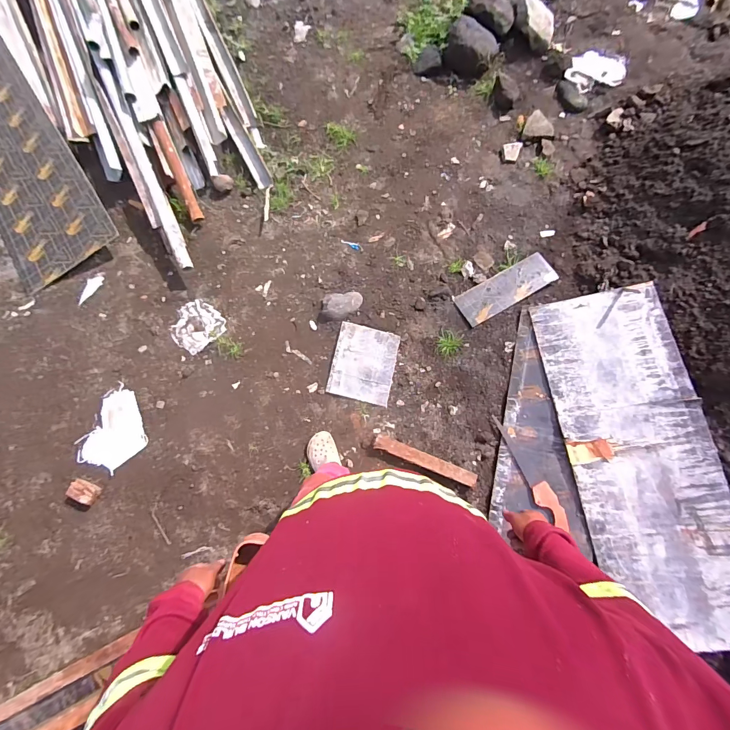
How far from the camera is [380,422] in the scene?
1.421m

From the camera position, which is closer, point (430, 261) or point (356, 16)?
point (430, 261)

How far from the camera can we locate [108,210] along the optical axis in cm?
158.0

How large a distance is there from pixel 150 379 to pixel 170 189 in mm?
865

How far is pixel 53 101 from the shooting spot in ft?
5.238

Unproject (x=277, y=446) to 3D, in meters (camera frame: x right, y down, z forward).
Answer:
(-0.325, 0.303, 1.341)

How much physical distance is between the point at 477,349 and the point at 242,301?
3.274 ft

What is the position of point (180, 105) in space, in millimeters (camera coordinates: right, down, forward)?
(-842, -1180, 1644)

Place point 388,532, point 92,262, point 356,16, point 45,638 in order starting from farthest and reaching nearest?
point 356,16, point 92,262, point 45,638, point 388,532

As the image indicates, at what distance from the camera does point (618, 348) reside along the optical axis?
1.365 m

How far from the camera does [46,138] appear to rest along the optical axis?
5.186 feet

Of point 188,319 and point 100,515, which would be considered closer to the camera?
point 100,515

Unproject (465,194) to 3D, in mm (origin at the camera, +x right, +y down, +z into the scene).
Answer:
(472, -798, 1691)

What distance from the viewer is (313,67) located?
6.042ft

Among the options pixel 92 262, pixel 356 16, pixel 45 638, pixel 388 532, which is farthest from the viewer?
pixel 356 16

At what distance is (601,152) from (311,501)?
6.960 feet

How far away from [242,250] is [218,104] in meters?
0.739

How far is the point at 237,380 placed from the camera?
140.5 centimetres

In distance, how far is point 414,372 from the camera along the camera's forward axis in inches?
59.37

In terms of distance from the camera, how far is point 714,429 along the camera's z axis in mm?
1241

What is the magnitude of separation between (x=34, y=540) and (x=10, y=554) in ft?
0.253

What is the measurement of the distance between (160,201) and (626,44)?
94.74 inches

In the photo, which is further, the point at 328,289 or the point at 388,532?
the point at 328,289
